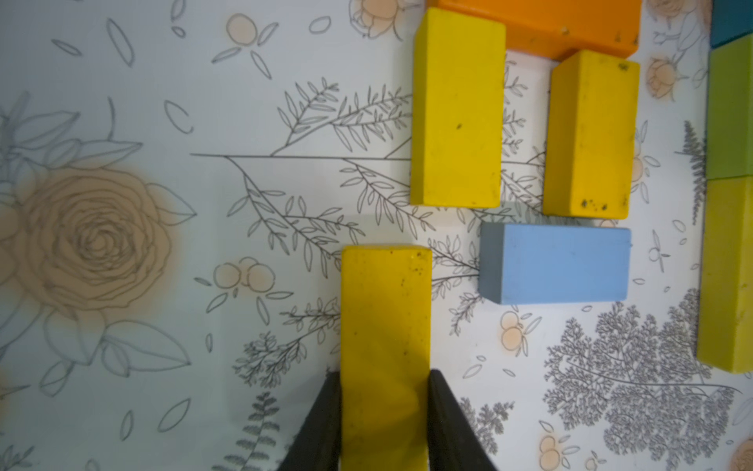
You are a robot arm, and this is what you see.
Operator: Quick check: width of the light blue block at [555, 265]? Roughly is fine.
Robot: 28 millimeters, roughly.
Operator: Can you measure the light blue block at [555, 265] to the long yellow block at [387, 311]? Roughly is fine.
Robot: I get 68 millimeters.
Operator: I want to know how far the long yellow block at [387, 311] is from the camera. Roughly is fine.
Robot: 84 millimeters, roughly.
